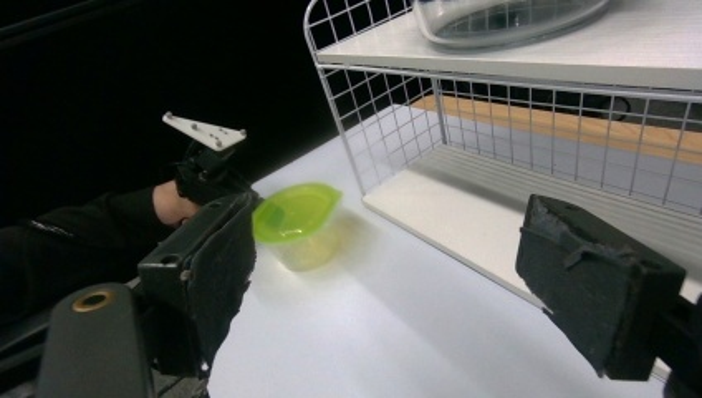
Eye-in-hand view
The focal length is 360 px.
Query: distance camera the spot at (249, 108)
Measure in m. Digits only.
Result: 1.162
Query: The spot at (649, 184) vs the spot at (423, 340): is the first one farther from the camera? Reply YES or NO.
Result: YES
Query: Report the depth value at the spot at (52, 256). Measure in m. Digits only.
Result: 0.426
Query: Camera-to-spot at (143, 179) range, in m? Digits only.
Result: 1.080
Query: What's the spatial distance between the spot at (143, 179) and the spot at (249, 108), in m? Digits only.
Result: 0.388
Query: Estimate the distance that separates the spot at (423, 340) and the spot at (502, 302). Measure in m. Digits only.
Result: 0.075
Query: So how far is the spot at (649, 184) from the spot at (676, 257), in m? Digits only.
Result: 0.108
